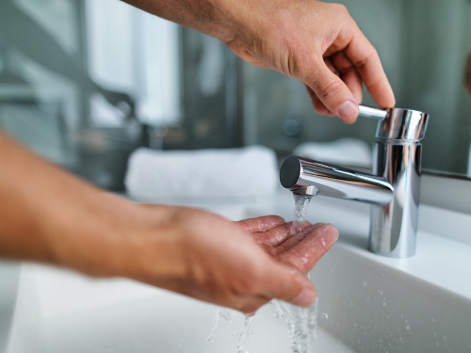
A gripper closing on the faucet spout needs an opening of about thirty-one millimetres.
